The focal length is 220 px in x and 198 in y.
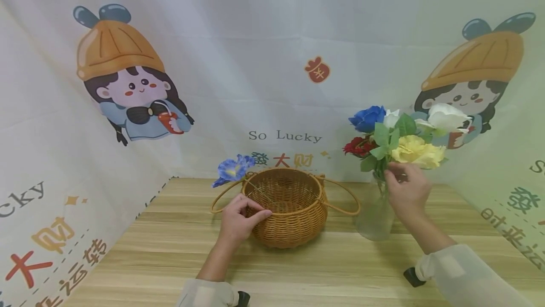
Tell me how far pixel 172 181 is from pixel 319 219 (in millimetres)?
559

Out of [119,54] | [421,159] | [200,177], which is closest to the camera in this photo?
[421,159]

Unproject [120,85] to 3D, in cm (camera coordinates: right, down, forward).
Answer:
(-39.3, -18.5, 54.3)

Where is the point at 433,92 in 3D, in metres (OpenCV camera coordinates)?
(0.368, -0.161, 0.525)

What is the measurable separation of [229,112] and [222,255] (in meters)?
0.391

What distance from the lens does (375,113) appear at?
447mm

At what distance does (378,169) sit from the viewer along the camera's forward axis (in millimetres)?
491

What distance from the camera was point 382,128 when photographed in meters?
0.431

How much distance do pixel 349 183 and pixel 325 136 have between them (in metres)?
0.166

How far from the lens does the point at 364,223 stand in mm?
573

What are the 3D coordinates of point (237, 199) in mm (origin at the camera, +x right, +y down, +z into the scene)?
(-89, 114, 476)

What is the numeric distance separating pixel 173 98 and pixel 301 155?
1.365ft

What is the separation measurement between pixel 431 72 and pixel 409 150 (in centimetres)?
21.4

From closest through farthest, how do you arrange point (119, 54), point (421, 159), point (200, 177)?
point (421, 159) < point (119, 54) < point (200, 177)

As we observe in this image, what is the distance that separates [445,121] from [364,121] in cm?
15.9

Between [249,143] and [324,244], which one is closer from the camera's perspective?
[324,244]

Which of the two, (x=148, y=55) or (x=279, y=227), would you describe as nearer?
(x=279, y=227)

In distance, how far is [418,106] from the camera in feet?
1.796

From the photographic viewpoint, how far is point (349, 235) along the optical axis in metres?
0.580

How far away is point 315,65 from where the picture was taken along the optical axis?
1.642ft

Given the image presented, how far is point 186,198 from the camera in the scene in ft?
2.360

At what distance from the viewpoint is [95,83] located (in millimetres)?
513

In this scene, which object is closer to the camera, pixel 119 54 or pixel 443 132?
pixel 443 132
